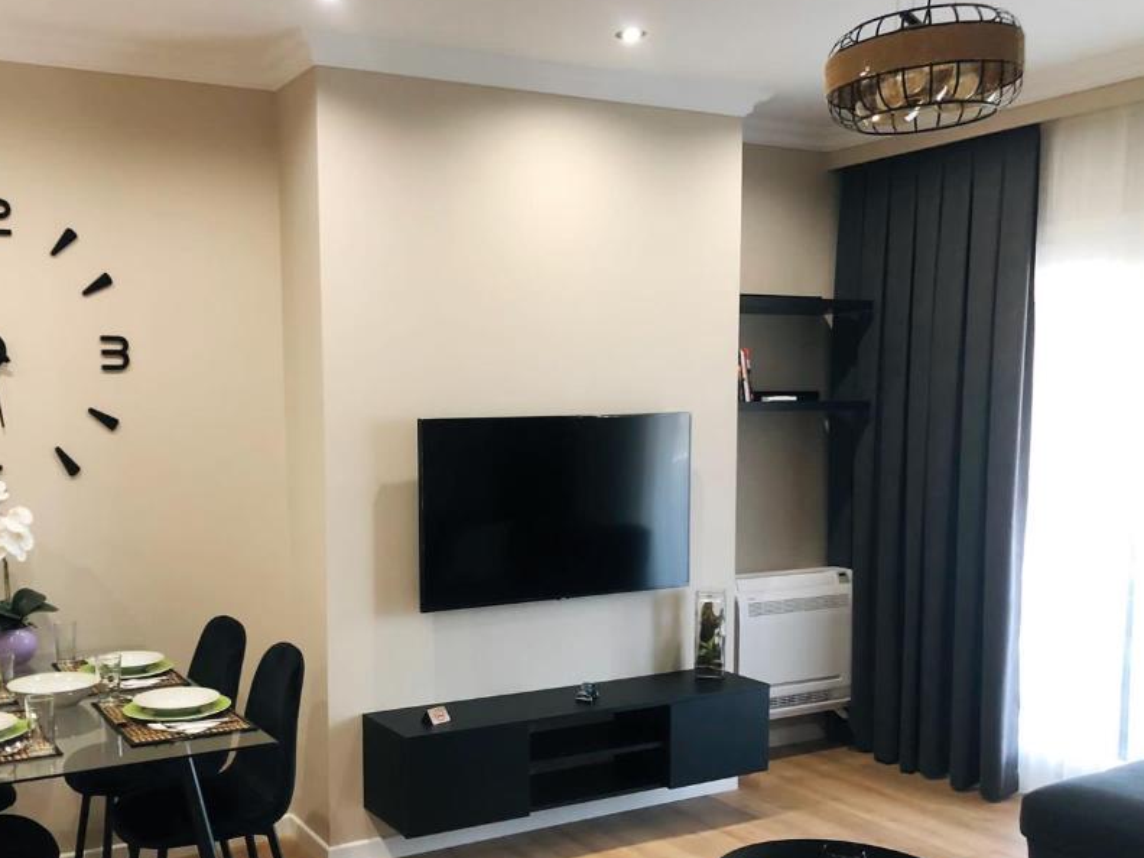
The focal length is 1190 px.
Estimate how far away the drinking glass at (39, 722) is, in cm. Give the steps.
Endpoints: (45, 695), (50, 744)
Actual size ≈ 12.8 cm
Size in pixels = √((50 − 45)² + (744 − 695)²) = 49 px
Distance from the camera = focal length × actual size ÷ size in pixels = 1190 × 12.8 ÷ 49 = 310.9 cm
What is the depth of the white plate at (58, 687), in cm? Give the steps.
Endpoints: (7, 684), (98, 686)
Actual size ≈ 25.1 cm
Size in pixels = √((98 − 7)² + (686 − 684)²) = 91 px
Distance from the camera = focal length × actual size ÷ size in pixels = 1190 × 25.1 ÷ 91 = 328.2 cm
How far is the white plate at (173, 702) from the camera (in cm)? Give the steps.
Endpoints: (129, 704), (228, 699)
Actual size ≈ 25.7 cm
Size in pixels = √((228 − 129)² + (704 − 699)²) = 99 px
Distance from the camera = focal length × actual size ÷ size in pixels = 1190 × 25.7 ÷ 99 = 308.9 cm
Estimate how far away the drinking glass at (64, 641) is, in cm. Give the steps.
Endpoints: (64, 619), (67, 667)
Actual size ≈ 15.4 cm
Size in pixels = √((67 − 64)² + (667 − 619)²) = 48 px
Distance from the camera = focal length × actual size ÷ size in pixels = 1190 × 15.4 ÷ 48 = 381.8 cm
